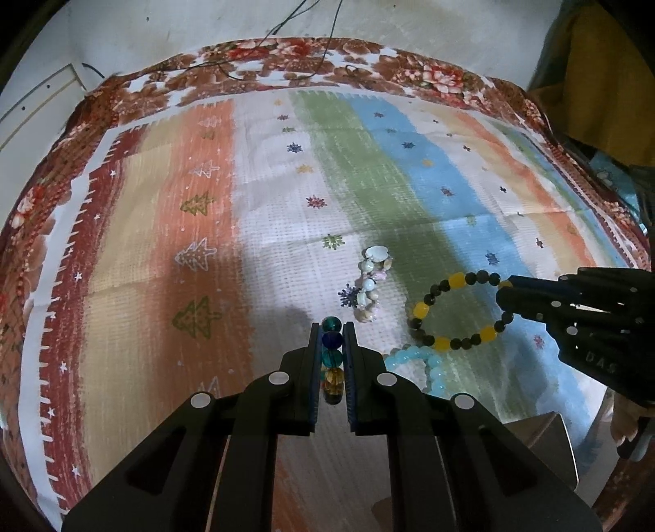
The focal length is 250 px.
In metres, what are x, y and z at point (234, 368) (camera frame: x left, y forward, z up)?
(0.072, 0.167, -0.073)

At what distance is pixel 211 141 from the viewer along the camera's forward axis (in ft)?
1.03

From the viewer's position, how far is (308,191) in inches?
10.97

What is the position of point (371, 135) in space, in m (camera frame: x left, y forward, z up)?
(-0.067, 0.375, 0.226)

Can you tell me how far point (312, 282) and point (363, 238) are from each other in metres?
0.07

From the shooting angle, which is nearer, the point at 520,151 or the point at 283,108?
the point at 283,108

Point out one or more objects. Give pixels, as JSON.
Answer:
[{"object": "multicoloured glass bead bracelet", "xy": [332, 360]}, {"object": "shell bracelet", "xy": [371, 289]}]

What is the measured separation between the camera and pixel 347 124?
1.260 feet

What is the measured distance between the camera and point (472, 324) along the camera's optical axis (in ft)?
0.71

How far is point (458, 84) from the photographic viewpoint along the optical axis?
2.129ft

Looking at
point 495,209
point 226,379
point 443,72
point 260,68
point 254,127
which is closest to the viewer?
point 226,379

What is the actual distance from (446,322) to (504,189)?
1.050ft

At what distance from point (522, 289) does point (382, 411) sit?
137 mm

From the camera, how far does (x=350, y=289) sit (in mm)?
220

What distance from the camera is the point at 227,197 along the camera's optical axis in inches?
10.12

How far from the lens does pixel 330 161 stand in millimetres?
318

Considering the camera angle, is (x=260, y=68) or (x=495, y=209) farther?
(x=260, y=68)

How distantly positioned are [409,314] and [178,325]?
7.83 inches
